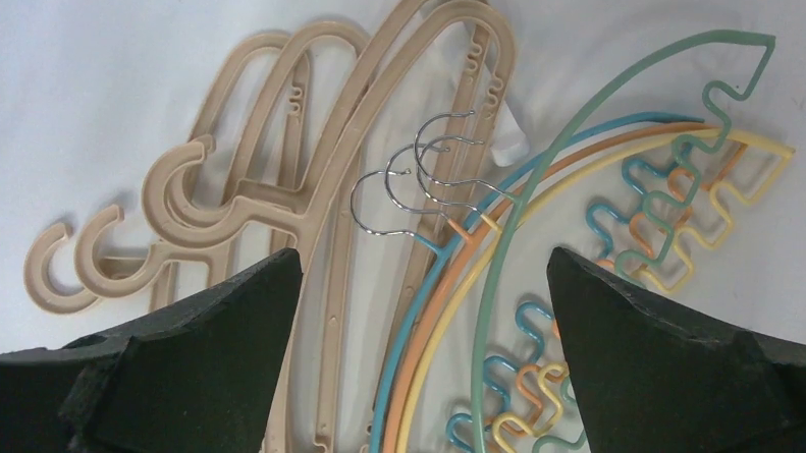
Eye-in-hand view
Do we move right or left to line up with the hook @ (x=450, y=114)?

Right

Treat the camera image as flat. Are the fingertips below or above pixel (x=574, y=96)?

Below

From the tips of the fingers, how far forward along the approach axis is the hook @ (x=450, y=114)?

Around 201 millimeters

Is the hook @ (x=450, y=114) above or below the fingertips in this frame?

Above

